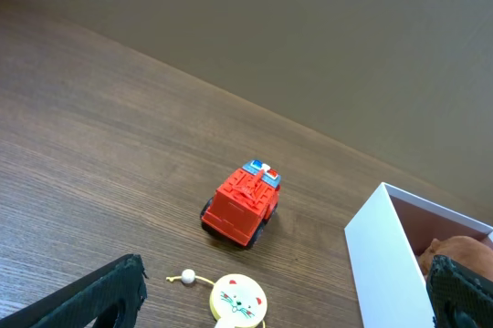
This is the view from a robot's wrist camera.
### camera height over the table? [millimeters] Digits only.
243

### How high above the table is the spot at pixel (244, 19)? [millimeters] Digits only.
140

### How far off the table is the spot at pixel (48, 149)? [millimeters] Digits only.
0

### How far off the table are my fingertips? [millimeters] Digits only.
169

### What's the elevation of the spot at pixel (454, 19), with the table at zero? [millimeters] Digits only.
297

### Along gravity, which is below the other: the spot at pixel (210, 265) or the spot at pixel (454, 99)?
spot at pixel (210, 265)

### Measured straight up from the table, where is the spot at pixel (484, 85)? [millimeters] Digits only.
231

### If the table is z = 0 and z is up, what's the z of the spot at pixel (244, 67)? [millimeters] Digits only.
60

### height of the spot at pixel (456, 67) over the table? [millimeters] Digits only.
235

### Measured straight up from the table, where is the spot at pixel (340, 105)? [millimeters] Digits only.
72

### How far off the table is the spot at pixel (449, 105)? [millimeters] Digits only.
170

